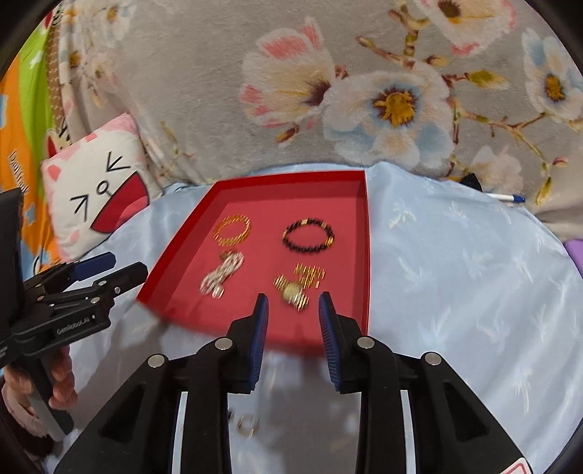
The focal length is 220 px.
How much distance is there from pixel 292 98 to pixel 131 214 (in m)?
0.46

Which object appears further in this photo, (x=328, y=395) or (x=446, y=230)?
(x=446, y=230)

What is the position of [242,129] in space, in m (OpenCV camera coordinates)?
(-0.101, -0.227, 0.395)

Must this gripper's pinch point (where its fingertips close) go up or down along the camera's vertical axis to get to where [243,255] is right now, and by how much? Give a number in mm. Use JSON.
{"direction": "up", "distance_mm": 23}

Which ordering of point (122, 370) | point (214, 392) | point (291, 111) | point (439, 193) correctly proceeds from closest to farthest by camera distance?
1. point (214, 392)
2. point (122, 370)
3. point (439, 193)
4. point (291, 111)

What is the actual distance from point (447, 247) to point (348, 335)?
22.8 cm

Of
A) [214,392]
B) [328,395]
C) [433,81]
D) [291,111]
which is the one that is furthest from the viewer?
[291,111]

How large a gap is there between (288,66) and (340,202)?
234 millimetres

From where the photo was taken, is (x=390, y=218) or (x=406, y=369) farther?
(x=390, y=218)

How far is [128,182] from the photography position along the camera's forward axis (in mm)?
443

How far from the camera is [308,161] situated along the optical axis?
0.42 m

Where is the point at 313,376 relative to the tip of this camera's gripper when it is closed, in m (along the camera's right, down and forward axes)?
(0.016, 0.078, 0.043)

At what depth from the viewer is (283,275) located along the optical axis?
10.01 inches

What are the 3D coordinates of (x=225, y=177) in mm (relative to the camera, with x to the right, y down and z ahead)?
(-162, -161, 506)

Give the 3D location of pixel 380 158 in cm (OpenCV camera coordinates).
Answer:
(15.5, -15.3, 35.6)

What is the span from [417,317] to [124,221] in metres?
0.62

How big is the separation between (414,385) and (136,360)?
280mm

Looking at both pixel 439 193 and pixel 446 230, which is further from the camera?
pixel 439 193

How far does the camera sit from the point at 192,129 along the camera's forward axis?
0.41 meters

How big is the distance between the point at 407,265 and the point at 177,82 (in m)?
0.52

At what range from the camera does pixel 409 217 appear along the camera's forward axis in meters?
0.28

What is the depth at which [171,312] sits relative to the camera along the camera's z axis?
0.813 feet

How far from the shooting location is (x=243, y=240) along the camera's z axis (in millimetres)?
316

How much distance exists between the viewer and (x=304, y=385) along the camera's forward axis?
167 mm

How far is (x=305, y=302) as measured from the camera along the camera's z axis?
22.0 cm

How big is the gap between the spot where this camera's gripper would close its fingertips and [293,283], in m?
0.10

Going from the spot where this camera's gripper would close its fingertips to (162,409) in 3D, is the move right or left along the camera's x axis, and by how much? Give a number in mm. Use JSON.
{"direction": "left", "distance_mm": 41}
